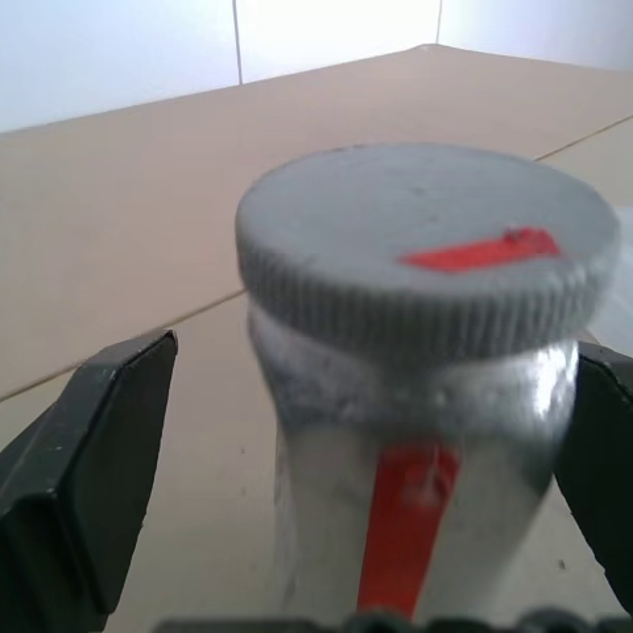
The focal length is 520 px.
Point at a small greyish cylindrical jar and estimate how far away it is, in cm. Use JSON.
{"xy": [450, 332], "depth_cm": 5.3}
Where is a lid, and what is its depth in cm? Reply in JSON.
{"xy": [414, 249], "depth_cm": 5.6}
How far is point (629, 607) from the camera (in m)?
0.070
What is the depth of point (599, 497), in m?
0.076
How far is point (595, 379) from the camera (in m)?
0.076
